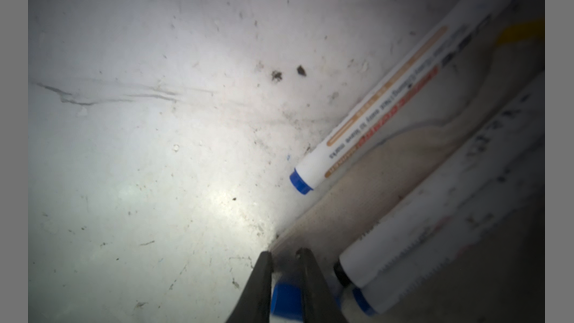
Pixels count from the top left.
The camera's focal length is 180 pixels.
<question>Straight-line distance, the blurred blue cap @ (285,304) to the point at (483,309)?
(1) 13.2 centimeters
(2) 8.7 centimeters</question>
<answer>(2)</answer>
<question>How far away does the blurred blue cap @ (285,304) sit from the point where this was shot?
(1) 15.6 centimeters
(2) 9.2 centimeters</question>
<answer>(2)</answer>
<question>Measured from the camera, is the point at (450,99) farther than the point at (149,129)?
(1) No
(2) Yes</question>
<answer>(1)</answer>
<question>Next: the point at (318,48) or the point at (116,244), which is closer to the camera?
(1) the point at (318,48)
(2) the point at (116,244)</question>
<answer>(1)</answer>
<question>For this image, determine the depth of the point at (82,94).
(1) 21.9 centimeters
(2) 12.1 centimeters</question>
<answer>(2)</answer>
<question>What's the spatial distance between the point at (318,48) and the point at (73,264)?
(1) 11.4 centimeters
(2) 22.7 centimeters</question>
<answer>(2)</answer>
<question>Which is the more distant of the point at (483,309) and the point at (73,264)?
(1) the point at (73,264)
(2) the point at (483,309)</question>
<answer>(1)</answer>
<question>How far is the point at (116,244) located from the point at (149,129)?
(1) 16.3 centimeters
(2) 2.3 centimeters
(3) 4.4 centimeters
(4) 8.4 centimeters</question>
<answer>(4)</answer>
